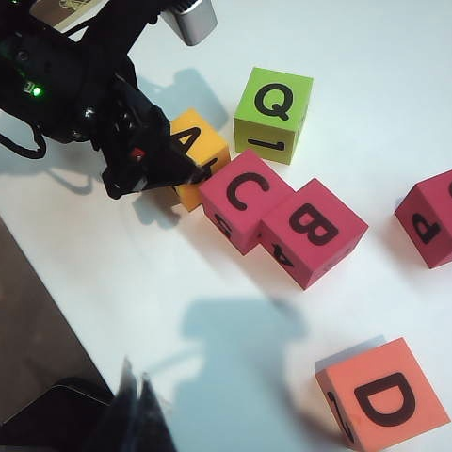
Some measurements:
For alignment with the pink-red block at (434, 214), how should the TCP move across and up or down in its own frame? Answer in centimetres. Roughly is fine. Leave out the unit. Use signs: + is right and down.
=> (18, 6)
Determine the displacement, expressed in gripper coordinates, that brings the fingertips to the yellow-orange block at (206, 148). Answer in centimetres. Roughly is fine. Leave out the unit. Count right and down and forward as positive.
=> (3, 4, 25)
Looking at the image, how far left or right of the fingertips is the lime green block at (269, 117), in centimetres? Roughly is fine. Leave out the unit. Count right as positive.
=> 8
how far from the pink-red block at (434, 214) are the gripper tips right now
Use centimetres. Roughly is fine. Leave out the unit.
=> 27
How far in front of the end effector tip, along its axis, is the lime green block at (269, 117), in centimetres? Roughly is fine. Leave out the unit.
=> 27
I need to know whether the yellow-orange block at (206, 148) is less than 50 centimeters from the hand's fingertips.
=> Yes
